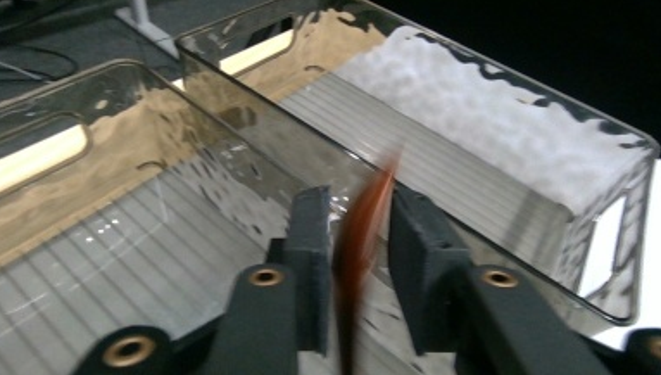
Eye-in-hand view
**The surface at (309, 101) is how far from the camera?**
Roughly 33.3 cm.

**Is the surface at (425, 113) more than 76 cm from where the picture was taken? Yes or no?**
No

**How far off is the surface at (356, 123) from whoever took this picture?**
32.0 cm.

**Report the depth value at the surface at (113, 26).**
Looks like 152.0 cm.

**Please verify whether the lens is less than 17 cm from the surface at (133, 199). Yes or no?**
No

